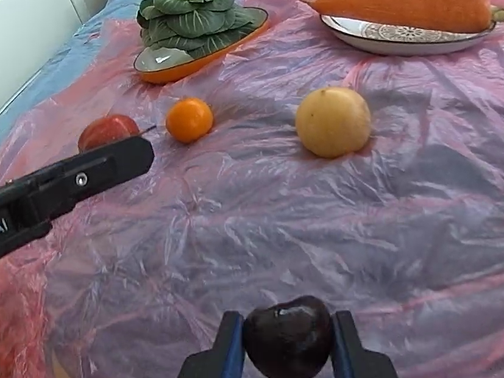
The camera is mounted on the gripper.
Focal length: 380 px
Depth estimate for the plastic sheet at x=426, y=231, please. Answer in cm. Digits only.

19

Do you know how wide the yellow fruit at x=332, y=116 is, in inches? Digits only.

2

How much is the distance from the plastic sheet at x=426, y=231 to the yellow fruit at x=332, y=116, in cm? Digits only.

9

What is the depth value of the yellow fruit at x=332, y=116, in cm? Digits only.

23

